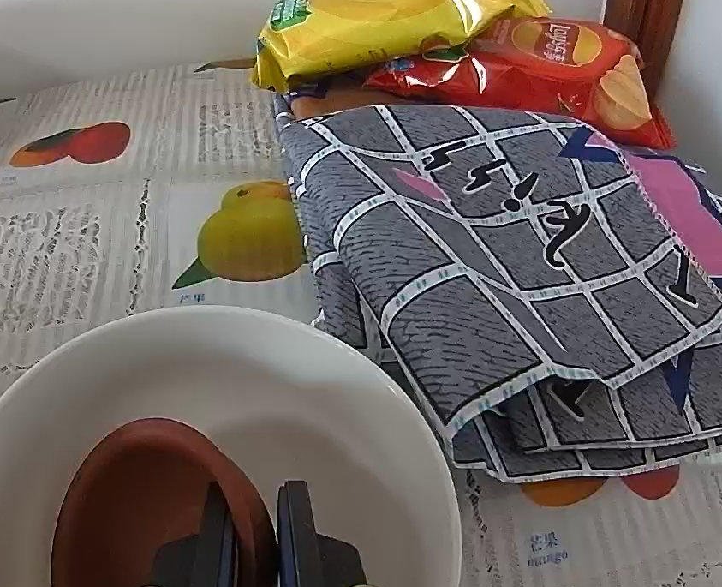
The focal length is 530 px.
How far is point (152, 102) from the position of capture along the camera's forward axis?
0.34 metres

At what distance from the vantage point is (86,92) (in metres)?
0.36

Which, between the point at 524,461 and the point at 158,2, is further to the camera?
the point at 158,2

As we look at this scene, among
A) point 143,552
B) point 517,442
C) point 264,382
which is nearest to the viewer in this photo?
point 143,552

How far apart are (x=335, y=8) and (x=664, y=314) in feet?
0.82

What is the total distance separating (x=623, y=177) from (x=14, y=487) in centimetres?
28.4

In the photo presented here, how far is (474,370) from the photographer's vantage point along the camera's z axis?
0.436 feet

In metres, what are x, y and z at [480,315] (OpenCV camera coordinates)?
(0.034, 0.006, 0.146)

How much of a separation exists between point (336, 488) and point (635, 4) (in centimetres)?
52.9

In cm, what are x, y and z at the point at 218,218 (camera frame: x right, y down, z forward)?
(-6.8, -3.8, 25.0)

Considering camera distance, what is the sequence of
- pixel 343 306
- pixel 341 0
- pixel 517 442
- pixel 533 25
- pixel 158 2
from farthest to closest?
pixel 158 2, pixel 533 25, pixel 341 0, pixel 343 306, pixel 517 442

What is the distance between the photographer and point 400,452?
0.13 meters

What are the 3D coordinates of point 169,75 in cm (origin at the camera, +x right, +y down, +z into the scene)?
(-14.3, -17.8, 37.6)

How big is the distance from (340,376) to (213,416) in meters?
0.04

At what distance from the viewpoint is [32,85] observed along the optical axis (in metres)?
0.37

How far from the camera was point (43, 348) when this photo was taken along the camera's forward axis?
194 millimetres

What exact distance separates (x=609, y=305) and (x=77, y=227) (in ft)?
0.84

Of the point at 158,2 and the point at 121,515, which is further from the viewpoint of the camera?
the point at 158,2

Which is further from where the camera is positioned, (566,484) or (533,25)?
(533,25)

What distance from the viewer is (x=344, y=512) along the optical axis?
131 mm

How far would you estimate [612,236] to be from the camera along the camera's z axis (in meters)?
0.23

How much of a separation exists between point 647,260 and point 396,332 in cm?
14.9

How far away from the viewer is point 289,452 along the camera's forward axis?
0.14 metres
